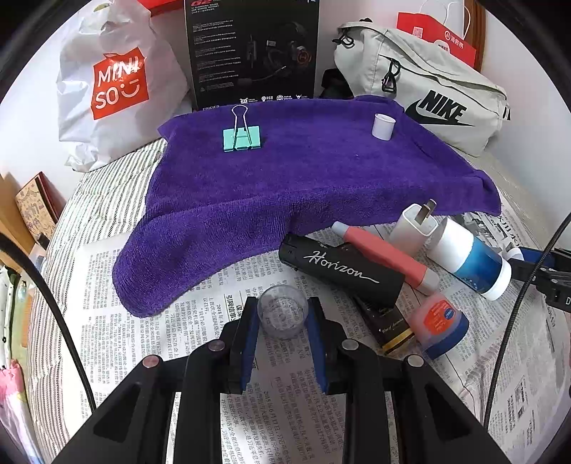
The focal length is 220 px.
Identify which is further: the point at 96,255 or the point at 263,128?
the point at 263,128

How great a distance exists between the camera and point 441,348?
0.292ft

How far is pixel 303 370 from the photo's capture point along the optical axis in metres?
0.104

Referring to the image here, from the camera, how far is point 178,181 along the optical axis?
0.158m

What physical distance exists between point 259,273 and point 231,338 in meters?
0.062

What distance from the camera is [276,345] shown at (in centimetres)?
11.4

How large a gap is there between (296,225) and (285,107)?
210mm

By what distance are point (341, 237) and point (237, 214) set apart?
0.075 m

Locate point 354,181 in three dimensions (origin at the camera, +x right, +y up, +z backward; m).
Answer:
(0.068, 0.062, -0.192)

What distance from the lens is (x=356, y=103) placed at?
0.268 meters

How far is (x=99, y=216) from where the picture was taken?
18.2 cm

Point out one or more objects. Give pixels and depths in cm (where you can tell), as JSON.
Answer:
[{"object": "clip", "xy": [242, 137], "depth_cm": 22.0}, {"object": "towel", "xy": [286, 185]}, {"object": "cap", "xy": [383, 125], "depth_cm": 23.8}, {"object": "newspaper", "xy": [143, 321], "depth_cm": 11.7}, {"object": "cup", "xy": [283, 316], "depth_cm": 11.9}]

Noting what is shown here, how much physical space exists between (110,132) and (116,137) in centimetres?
1.4

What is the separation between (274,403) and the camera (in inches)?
3.65

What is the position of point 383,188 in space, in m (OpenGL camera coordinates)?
(0.072, 0.042, -0.139)

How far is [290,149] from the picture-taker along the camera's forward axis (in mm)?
225

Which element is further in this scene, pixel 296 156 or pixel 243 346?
pixel 296 156

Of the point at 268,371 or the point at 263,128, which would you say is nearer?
the point at 268,371
